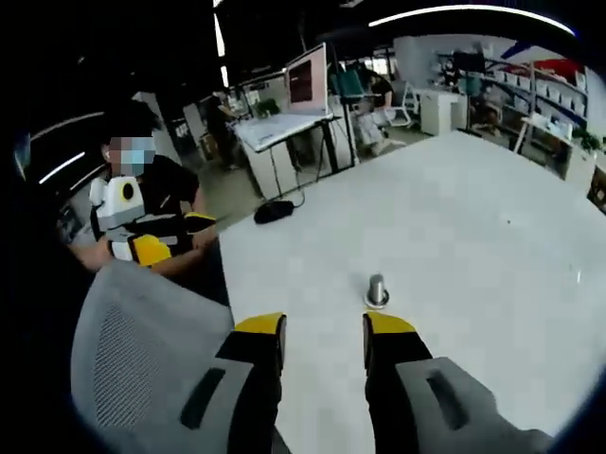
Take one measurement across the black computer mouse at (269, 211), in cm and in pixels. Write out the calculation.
Actual span ~ 11.2 cm
Opposite edges: (253, 217), (293, 204)
Span in the image = sqrt((293 - 253)**2 + (217 - 204)**2) = 42 px
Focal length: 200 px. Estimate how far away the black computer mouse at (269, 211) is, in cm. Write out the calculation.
Distance from the camera = focal length * actual span / span in the image = 200 * 11.2 / 42 = 53.3 cm
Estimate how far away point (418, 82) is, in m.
3.679
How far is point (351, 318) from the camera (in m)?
0.275
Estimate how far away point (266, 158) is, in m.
2.028
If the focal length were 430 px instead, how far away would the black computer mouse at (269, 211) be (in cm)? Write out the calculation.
Distance from the camera = focal length * actual span / span in the image = 430 * 11.2 / 42 = 114.7 cm
